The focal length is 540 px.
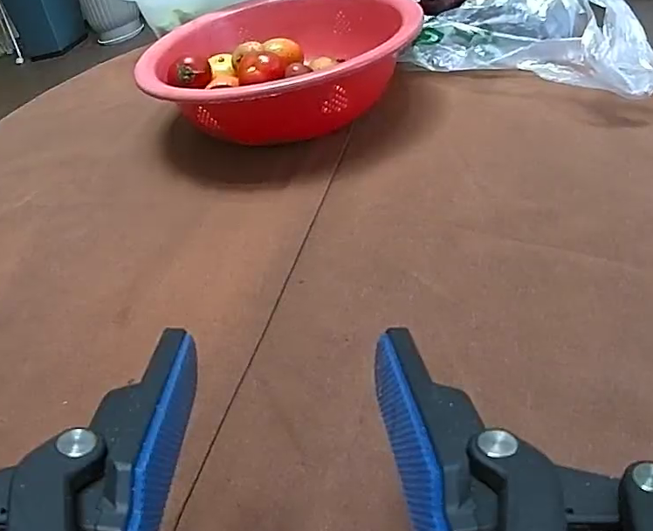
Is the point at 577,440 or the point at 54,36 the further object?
the point at 54,36

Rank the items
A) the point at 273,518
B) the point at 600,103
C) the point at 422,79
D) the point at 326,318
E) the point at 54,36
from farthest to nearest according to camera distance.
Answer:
the point at 54,36 > the point at 422,79 > the point at 600,103 > the point at 326,318 > the point at 273,518

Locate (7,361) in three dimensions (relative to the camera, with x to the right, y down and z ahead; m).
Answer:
(-0.153, 0.050, 0.224)

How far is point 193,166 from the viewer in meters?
0.33

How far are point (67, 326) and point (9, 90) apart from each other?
7.985 feet

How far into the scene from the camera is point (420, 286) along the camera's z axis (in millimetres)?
224

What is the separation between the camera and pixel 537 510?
6.7 cm

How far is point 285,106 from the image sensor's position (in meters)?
0.28

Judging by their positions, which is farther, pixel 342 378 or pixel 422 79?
pixel 422 79

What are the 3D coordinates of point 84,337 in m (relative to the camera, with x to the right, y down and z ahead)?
(-0.112, 0.036, 0.231)

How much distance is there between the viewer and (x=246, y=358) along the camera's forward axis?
0.690 ft

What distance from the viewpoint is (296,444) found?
179 millimetres

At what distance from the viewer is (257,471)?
173mm

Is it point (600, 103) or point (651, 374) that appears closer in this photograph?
point (651, 374)

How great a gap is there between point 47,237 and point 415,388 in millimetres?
274

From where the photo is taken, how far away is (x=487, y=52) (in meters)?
0.34

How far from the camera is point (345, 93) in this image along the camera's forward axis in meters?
0.29

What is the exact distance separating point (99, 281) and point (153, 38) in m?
2.19

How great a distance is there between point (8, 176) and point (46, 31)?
2.35 metres

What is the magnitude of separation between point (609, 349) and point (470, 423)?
12.6 centimetres

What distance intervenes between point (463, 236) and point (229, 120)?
14.6 centimetres

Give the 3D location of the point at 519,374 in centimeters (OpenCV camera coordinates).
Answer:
(7.1, 4.1, 18.4)

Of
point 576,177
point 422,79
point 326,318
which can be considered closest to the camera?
point 326,318
